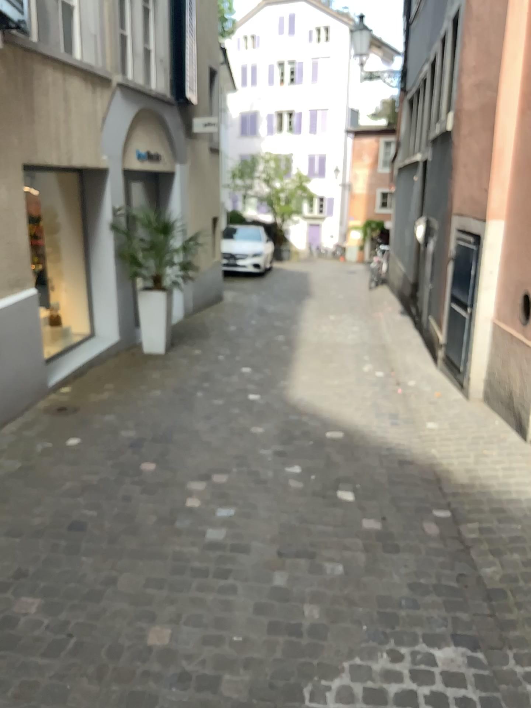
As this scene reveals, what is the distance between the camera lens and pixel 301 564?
104 inches

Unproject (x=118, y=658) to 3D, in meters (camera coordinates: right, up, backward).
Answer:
(-0.51, -1.09, -2.07)

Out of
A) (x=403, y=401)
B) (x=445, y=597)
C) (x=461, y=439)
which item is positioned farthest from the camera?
(x=403, y=401)

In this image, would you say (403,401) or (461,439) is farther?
(403,401)

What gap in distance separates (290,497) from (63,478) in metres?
1.29

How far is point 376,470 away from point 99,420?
2000mm

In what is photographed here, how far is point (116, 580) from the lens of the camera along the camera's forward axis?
2.48 meters

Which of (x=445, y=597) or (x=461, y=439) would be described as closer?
(x=445, y=597)

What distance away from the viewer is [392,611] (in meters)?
2.37

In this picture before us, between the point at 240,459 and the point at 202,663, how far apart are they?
5.66ft

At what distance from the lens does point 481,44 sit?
15.2ft

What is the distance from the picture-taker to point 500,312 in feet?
14.6

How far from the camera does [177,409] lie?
456 centimetres

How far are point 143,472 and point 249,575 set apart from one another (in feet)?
3.77

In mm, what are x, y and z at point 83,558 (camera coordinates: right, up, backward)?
(-799, -936, -2619)

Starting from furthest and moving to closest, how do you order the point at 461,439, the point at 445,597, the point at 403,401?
the point at 403,401, the point at 461,439, the point at 445,597

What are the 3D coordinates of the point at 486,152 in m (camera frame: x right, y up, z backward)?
(1.66, 1.45, -4.44)

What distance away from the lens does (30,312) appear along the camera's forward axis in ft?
14.8

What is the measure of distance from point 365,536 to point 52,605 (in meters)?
1.44

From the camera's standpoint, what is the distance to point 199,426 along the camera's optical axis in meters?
4.25

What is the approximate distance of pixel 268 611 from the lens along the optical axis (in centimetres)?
233

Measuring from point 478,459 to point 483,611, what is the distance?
1507mm
